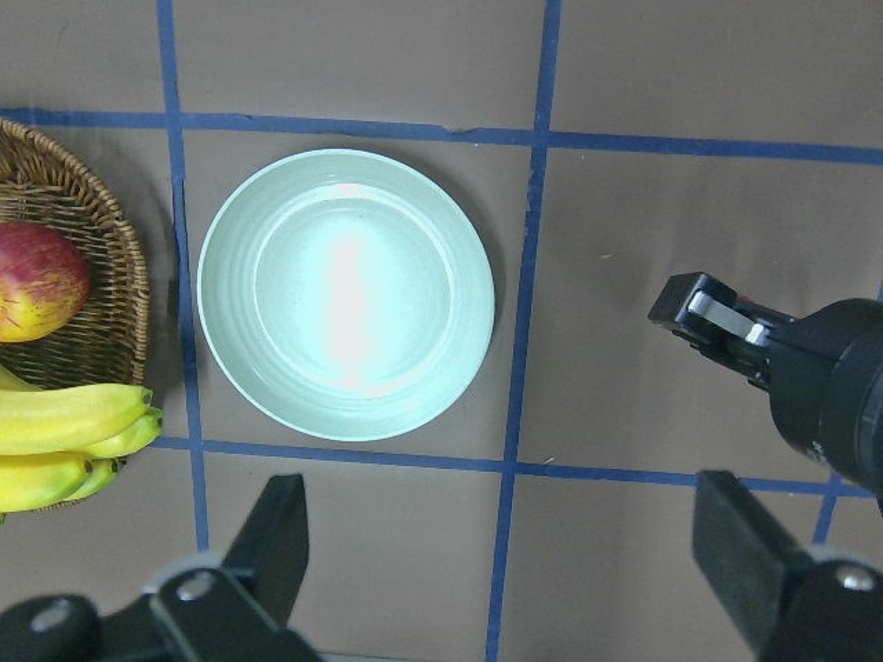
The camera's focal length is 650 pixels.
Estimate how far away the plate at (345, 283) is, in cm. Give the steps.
True size ≈ 19.5 cm
Opposite edges: (197, 295), (493, 295)
Size in the image = 493 − 197 = 296 px
Distance = focal length × true size ÷ size in the image = 650 × 19.5 ÷ 296 = 42.8 cm
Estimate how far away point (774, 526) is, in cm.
11.7
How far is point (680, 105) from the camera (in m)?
0.401
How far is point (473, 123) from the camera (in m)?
0.410
